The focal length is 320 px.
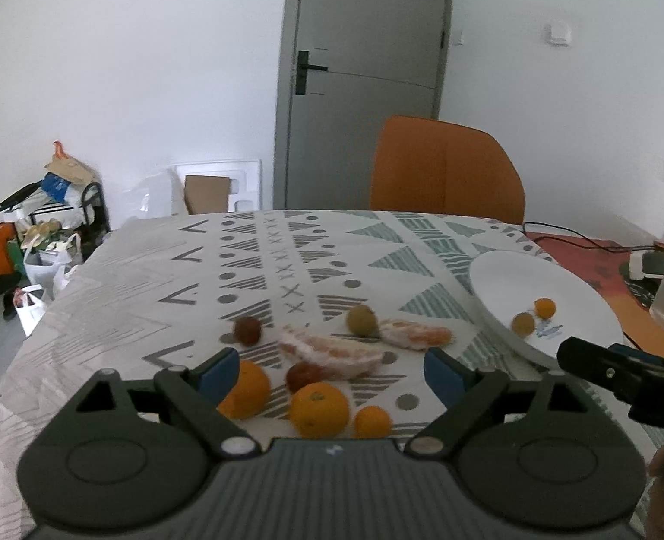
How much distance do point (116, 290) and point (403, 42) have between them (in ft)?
5.59

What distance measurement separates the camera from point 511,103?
102.5 centimetres

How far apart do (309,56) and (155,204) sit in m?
1.03

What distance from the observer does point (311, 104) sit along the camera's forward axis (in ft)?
4.74

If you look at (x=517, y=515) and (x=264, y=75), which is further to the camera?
(x=264, y=75)

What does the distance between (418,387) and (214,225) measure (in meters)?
0.35

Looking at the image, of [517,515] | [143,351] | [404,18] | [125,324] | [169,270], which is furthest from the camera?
[404,18]

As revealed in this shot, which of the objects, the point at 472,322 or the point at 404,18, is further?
the point at 404,18

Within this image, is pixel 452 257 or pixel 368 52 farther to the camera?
pixel 368 52

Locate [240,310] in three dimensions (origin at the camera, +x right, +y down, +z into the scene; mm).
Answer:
(-83, 37, 281)

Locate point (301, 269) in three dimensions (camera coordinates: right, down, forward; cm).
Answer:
(-3.3, 0.0, 34.6)

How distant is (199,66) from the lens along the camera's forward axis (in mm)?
1226

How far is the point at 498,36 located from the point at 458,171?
0.87m

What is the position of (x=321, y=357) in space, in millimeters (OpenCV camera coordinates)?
(-7, 64, 229)

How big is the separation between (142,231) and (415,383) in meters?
0.42

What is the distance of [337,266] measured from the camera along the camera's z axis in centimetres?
35.8

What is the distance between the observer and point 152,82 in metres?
1.20

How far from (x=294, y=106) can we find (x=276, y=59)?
26.5 centimetres

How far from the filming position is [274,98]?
1399 mm

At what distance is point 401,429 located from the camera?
19.7 centimetres

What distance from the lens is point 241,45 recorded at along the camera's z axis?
1218 mm

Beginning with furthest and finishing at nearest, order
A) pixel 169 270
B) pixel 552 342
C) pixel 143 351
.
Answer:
1. pixel 169 270
2. pixel 552 342
3. pixel 143 351

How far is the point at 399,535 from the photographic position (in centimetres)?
3.5
